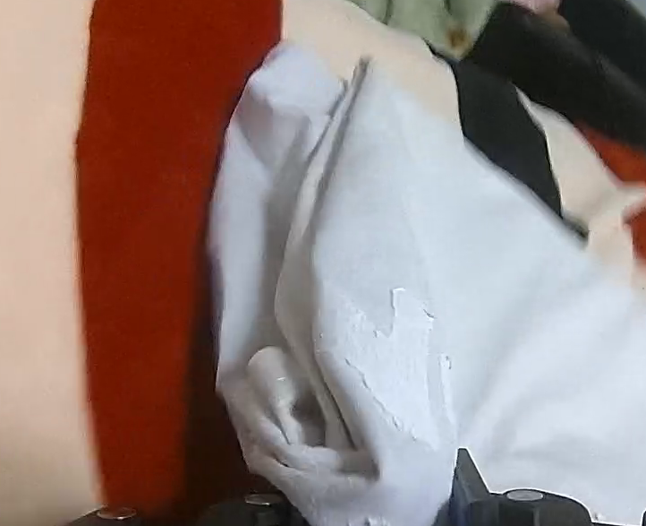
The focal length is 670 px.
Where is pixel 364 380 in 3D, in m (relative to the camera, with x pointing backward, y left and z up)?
(-0.132, -0.008, -0.023)

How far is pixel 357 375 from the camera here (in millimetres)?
133

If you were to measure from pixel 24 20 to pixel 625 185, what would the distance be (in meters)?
0.42

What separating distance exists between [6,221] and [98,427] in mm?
62

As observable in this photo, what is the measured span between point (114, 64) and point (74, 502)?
153 mm

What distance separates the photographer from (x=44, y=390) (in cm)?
14.9

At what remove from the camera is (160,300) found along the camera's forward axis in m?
0.19

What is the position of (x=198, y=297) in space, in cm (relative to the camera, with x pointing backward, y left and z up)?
(-19.7, 3.7, -1.0)

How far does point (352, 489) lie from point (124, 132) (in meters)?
0.15

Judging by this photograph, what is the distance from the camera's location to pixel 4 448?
0.441 ft

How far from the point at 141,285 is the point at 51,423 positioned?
5.2cm

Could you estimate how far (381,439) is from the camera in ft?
0.41

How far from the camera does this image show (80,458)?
14.5cm

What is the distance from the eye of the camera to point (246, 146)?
0.23 metres

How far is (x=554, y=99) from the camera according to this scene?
3.390 feet

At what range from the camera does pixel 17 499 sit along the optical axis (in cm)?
12.9

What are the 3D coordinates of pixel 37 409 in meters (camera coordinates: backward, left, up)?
(-0.145, 0.068, -0.033)
